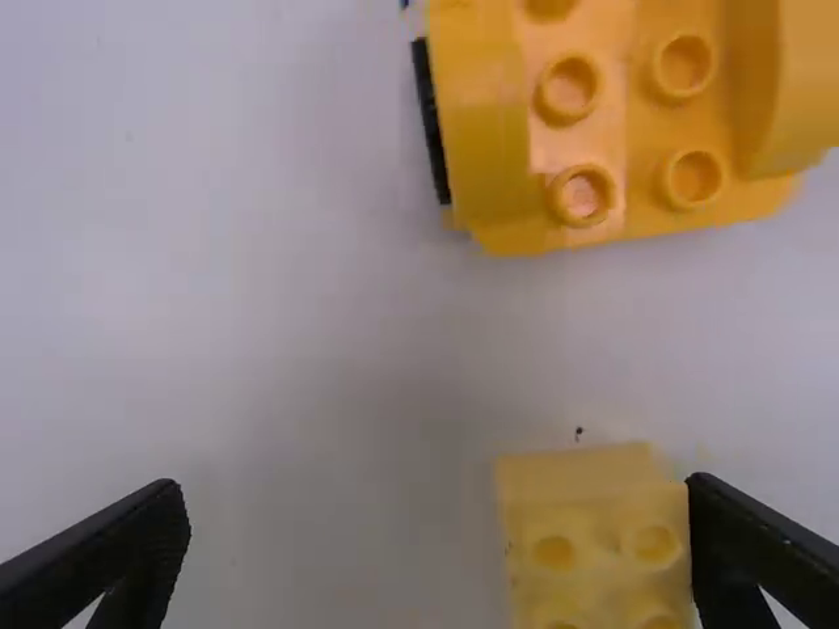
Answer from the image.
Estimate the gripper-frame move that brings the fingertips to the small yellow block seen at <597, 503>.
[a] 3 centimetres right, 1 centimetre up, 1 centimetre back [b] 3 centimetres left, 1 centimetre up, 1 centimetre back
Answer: [a] 3 centimetres right, 1 centimetre up, 1 centimetre back
